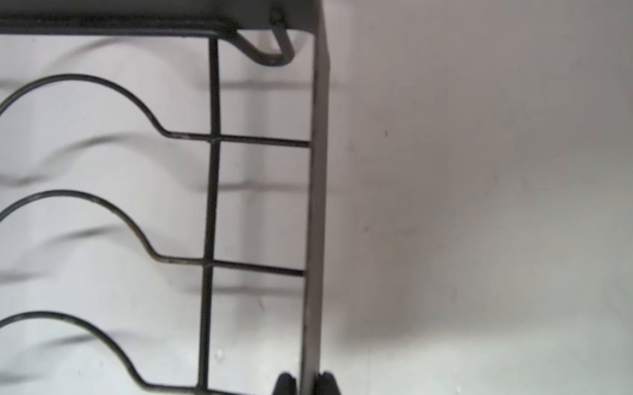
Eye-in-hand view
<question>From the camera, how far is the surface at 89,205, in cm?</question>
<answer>12.8 cm</answer>
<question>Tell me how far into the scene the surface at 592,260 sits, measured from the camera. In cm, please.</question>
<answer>12.5 cm</answer>
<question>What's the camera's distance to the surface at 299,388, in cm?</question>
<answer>8.3 cm</answer>
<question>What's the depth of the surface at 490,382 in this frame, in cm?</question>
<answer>12.8 cm</answer>
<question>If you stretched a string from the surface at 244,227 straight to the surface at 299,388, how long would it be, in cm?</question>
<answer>5.9 cm</answer>
